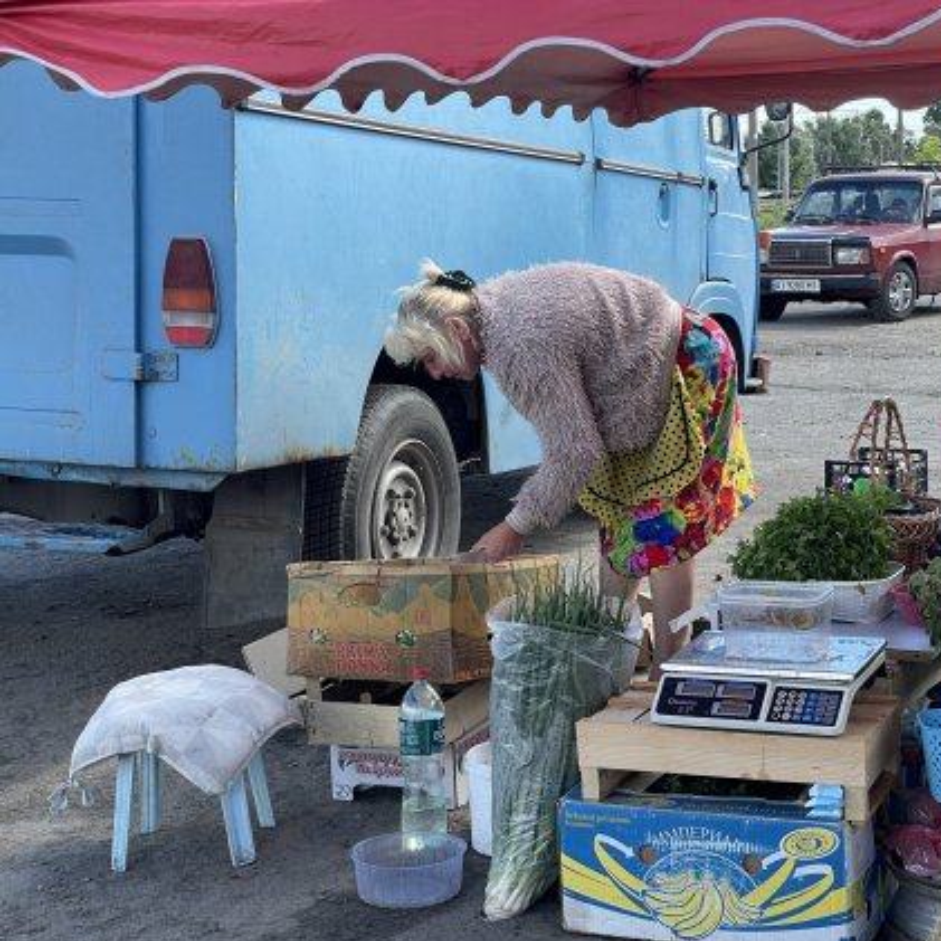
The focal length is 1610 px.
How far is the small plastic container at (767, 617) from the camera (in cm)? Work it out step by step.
Opposite edges: (718, 620), (829, 620)
Physical span ≈ 30.4 cm
Span in the image = 829 − 718 = 111 px
Depth = focal length × physical span / span in the image = 1610 × 30.4 / 111 = 440.9 cm
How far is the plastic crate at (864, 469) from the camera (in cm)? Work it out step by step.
Opposite edges: (823, 470), (928, 471)
Physical span ≈ 37.7 cm
Span in the image = √((928 − 823)² + (471 − 470)²) = 105 px
Depth = focal length × physical span / span in the image = 1610 × 37.7 / 105 = 578.1 cm
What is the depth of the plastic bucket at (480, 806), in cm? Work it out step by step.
Opposite edges: (478, 744), (480, 855)
Physical span ≈ 30.2 cm
Span in the image = √((480 − 478)² + (855 − 744)²) = 111 px
Depth = focal length × physical span / span in the image = 1610 × 30.2 / 111 = 438.0 cm
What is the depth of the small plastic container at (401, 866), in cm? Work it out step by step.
Opposite edges: (352, 869), (464, 869)
Physical span ≈ 29.1 cm
Span in the image = 464 − 352 = 112 px
Depth = focal length × physical span / span in the image = 1610 × 29.1 / 112 = 418.3 cm
